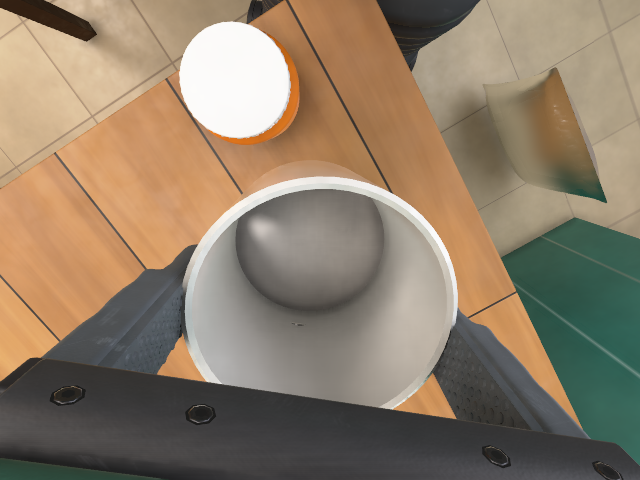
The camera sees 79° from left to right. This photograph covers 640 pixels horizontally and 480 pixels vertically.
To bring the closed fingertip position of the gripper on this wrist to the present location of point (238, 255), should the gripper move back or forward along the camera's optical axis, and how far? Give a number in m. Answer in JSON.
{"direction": "forward", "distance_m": 0.046}

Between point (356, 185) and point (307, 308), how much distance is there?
131 millimetres

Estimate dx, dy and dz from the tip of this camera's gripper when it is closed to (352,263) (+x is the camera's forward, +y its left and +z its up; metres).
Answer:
(0.052, -0.022, 0.009)

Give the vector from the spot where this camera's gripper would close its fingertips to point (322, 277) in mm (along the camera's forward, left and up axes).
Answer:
(54, -4, 1)

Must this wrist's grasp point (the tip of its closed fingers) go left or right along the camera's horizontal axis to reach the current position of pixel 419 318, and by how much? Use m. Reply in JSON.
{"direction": "right", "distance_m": 0.045}

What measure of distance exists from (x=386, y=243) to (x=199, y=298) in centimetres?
11.9

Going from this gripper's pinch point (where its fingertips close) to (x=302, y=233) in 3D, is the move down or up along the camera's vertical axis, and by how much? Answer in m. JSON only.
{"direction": "up", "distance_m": 0.027}

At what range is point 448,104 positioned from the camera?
1.244m

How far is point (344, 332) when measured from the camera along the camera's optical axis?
0.213 meters

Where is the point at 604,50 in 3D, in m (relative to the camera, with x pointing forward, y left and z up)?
(1.221, -0.888, 0.591)

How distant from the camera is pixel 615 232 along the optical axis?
118.5 centimetres

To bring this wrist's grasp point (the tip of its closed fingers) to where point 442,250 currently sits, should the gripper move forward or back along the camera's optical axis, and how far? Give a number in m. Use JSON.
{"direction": "back", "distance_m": 0.048}

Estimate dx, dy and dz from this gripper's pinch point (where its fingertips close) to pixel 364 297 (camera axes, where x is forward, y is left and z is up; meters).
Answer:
(0.048, -0.029, -0.011)

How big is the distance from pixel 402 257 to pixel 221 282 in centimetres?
9.0

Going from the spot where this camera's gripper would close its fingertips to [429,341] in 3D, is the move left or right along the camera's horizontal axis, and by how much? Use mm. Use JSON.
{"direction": "right", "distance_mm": 46}

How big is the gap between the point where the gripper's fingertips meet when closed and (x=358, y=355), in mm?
39

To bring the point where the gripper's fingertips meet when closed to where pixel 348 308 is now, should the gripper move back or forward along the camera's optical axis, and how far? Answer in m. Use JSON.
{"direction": "forward", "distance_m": 0.050}

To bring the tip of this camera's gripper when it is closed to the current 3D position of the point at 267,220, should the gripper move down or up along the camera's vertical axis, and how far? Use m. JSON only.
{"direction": "up", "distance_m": 0.035}

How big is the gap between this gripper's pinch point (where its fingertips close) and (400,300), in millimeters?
43

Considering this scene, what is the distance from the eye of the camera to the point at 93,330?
9.7 centimetres
